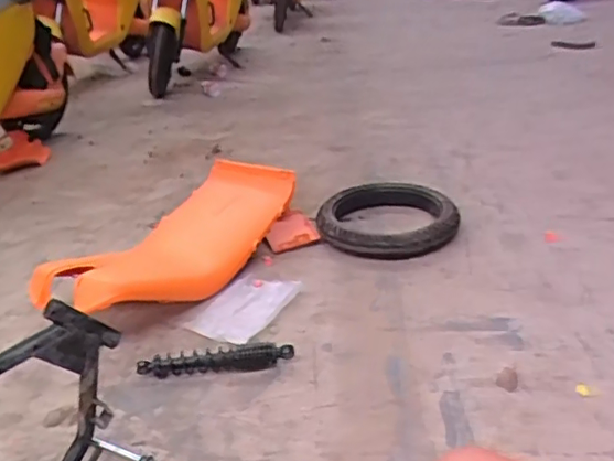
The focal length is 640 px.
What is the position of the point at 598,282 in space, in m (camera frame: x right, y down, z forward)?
(0.662, 0.119, 1.458)

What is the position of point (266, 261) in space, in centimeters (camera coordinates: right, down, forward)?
(-10.0, 7.7, 156.8)

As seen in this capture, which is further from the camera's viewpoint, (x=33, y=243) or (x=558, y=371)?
(x=33, y=243)

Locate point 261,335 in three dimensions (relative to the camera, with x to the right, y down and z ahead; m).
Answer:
(-0.091, 0.213, 1.295)

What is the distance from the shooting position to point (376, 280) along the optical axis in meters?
1.554

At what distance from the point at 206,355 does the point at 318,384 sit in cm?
21.4

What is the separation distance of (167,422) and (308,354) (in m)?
0.298

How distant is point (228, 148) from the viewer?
251.7cm

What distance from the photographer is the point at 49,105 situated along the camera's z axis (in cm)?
237.6

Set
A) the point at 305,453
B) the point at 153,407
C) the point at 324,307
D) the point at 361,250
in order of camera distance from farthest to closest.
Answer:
1. the point at 361,250
2. the point at 324,307
3. the point at 153,407
4. the point at 305,453

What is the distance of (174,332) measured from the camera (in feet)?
4.348

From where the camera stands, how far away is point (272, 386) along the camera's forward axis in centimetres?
115.4

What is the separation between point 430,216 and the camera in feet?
6.096

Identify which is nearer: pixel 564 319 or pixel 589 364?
pixel 589 364

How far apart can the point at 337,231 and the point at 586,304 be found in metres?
0.587

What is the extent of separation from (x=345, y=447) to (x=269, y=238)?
2.291 ft

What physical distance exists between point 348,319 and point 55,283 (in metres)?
0.669

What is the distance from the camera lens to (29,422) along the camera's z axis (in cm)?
110.7

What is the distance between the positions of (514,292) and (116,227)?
1.107 meters

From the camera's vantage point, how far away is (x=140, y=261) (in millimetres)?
1381

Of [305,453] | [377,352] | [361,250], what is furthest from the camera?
[361,250]

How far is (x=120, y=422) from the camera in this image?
1097 millimetres

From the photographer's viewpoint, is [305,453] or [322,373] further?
[322,373]
